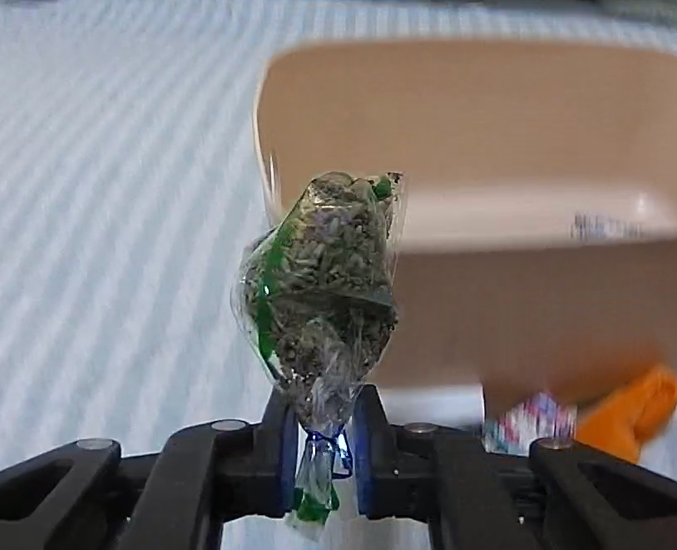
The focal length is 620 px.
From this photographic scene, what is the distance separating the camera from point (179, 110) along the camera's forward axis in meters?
0.48

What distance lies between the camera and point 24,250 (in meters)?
0.34

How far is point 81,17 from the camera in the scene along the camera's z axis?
65.6 centimetres

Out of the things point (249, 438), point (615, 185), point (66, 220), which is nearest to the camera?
point (249, 438)

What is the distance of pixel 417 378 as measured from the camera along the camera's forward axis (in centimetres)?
24.3

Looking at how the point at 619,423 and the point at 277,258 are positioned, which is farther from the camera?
the point at 619,423

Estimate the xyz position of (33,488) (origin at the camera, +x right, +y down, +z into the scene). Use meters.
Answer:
(-0.045, 0.032, 0.081)

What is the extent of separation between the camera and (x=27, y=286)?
1.063 ft

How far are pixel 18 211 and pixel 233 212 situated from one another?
0.15 metres

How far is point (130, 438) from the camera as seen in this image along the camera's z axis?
25.9 centimetres

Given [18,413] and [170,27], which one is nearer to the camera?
[18,413]

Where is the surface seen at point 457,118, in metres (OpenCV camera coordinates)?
(0.074, -0.097, 0.373)

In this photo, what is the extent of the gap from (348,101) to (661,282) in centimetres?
21.3

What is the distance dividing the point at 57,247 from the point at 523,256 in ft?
0.90

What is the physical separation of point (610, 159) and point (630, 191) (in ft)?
0.10

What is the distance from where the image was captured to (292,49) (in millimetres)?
324

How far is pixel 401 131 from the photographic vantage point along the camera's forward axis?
37.5 cm

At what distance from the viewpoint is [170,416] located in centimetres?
26.9

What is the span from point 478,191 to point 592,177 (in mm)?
86

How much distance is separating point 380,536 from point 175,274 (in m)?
0.19

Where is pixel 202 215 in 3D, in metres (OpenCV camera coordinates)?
(-0.084, -0.036, 0.378)

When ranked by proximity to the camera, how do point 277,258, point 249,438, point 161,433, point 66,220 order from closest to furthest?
point 249,438 < point 277,258 < point 161,433 < point 66,220

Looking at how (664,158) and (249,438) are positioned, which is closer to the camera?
(249,438)
